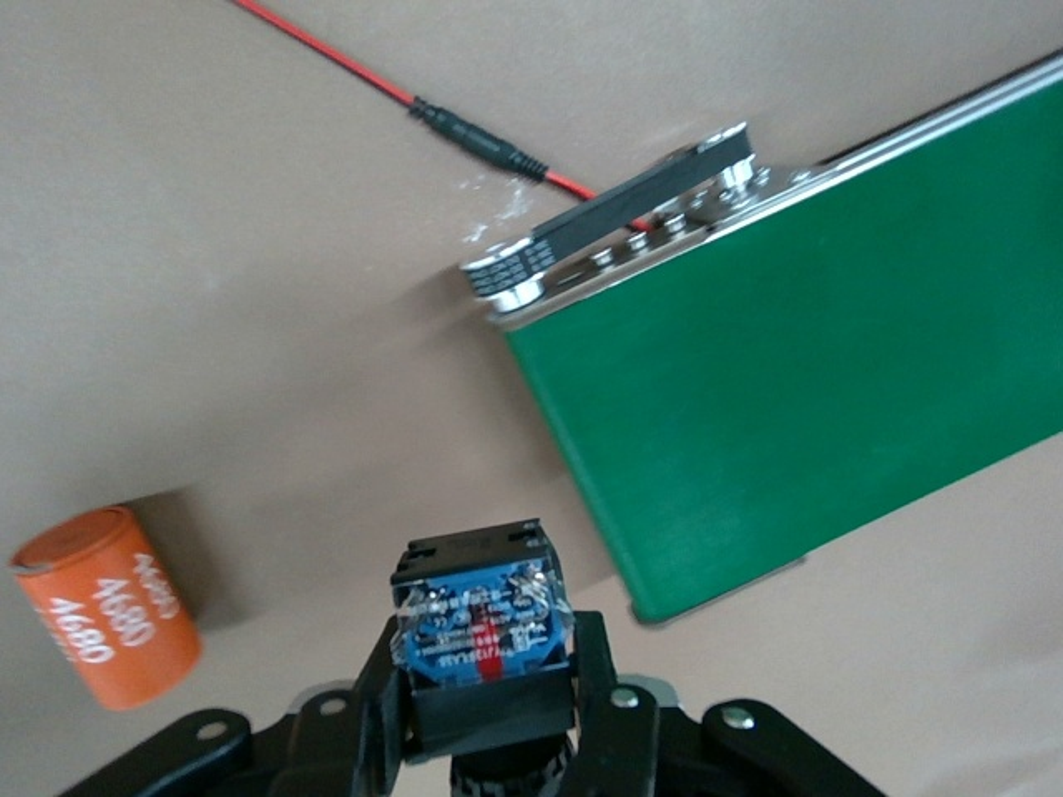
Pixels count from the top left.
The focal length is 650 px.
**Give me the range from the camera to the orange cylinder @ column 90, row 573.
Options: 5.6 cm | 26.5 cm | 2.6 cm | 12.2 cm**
26.5 cm

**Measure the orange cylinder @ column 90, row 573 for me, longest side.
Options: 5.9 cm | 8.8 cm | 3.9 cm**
8.8 cm

